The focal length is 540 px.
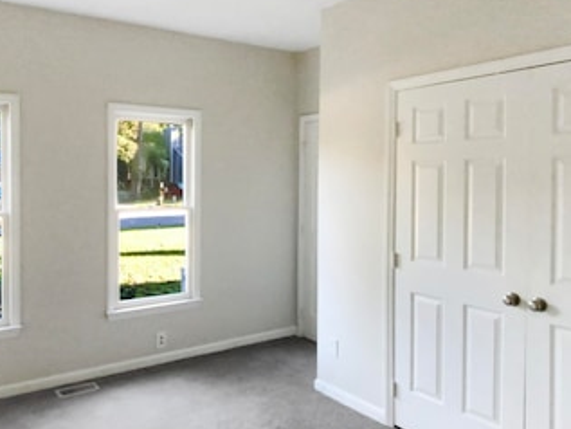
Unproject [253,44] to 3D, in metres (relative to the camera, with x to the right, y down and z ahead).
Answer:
(-0.32, -1.52, 5.02)

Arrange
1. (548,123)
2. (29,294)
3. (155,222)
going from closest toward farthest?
(548,123), (29,294), (155,222)

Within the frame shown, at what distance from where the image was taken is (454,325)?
3088 mm

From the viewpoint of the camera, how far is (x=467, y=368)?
3.02m

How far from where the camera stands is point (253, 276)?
507cm

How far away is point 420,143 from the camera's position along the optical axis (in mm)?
3308

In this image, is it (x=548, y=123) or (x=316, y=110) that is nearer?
(x=548, y=123)

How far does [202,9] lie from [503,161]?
236cm

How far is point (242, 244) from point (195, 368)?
1.25m

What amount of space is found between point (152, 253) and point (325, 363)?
173 centimetres

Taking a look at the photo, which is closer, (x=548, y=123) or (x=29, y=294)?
(x=548, y=123)

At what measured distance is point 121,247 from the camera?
4263 millimetres

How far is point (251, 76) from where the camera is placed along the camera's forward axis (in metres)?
5.06

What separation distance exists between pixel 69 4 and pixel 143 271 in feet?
6.89

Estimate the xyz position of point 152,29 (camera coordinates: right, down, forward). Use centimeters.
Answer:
(-110, -148, 438)

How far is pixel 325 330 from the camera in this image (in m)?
3.92

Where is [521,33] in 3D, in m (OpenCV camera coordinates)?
(1.12, -0.86, 2.87)

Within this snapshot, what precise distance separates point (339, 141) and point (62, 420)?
2.63 metres

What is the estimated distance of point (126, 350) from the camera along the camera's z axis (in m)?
4.20

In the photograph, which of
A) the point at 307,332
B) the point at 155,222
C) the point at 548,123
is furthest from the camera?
the point at 307,332

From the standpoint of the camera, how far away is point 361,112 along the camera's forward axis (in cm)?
368

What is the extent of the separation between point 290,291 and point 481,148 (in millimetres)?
2823

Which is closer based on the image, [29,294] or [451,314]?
[451,314]
